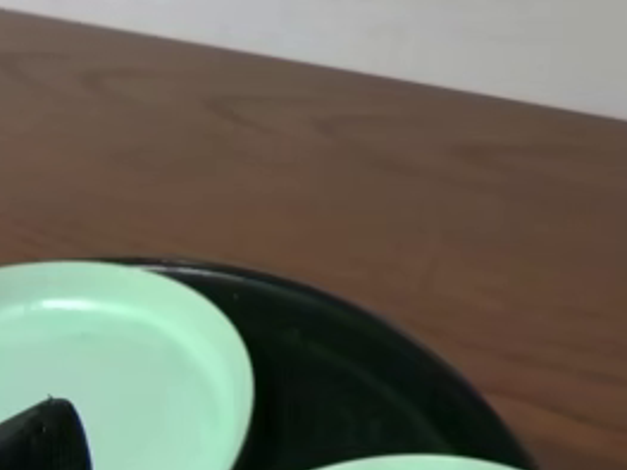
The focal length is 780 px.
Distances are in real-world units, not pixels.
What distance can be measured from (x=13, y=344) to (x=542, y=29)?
408 mm

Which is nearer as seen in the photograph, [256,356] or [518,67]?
[256,356]

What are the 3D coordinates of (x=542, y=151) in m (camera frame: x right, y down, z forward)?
(0.162, -0.059, 0.529)

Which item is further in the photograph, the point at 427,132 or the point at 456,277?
the point at 427,132

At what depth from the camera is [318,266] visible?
1.396ft

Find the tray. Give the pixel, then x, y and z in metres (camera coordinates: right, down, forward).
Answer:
[356,387], at (0.020, 0.065, 0.341)

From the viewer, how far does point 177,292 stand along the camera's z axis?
1.203 feet

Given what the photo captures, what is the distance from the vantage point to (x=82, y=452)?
105 mm

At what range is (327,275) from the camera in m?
0.417

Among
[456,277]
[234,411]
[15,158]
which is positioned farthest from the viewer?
[15,158]

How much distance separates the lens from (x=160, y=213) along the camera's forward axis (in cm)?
47.1

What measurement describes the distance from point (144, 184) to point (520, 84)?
292 millimetres

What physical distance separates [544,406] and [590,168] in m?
0.230

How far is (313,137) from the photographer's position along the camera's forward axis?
1.807 ft

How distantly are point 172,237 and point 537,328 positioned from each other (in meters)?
0.207

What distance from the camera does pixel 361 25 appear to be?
622 mm

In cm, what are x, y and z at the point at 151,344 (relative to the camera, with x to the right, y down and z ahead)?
(-6.9, 4.8, 36.6)

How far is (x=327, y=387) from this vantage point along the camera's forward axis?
344mm
